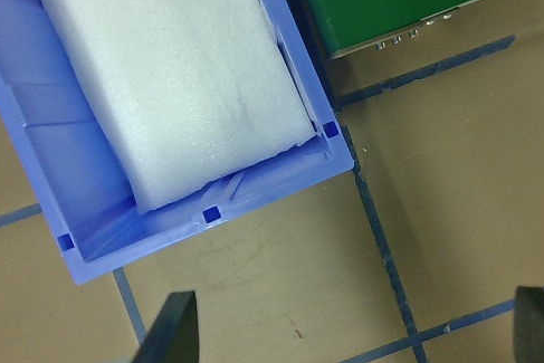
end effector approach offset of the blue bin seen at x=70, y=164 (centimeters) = 22
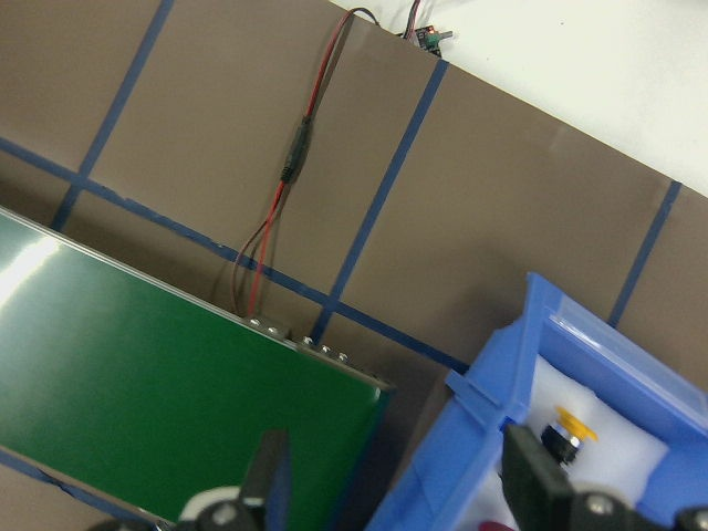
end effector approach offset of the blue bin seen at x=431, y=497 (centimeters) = 19
